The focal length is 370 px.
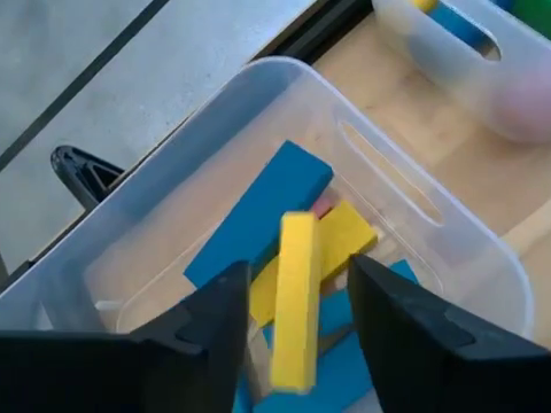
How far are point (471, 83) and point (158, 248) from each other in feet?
0.657

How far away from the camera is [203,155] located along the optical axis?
242 millimetres

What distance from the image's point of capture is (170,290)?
0.760 ft

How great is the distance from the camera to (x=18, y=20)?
1.756 m

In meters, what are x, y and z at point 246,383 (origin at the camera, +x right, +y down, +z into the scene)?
(-0.016, 0.095, 0.197)

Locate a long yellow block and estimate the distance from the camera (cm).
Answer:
(296, 299), 14.9 cm

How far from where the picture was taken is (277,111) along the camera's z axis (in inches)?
9.42

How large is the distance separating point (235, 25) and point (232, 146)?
1.262 metres

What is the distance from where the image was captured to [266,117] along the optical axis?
0.790 feet

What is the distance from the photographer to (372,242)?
18.9 centimetres

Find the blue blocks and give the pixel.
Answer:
(266, 218)

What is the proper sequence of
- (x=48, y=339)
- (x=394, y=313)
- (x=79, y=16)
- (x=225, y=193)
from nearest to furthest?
(x=48, y=339)
(x=394, y=313)
(x=225, y=193)
(x=79, y=16)

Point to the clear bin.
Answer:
(261, 79)

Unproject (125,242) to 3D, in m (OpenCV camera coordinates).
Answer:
(-0.103, 0.025, 0.249)

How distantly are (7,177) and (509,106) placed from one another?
6.029 feet

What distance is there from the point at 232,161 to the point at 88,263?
0.406 ft

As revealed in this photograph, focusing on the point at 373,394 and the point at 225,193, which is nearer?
the point at 373,394

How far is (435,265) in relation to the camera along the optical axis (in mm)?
193

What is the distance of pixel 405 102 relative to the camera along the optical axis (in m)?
0.217

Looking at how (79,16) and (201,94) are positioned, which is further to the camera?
(79,16)
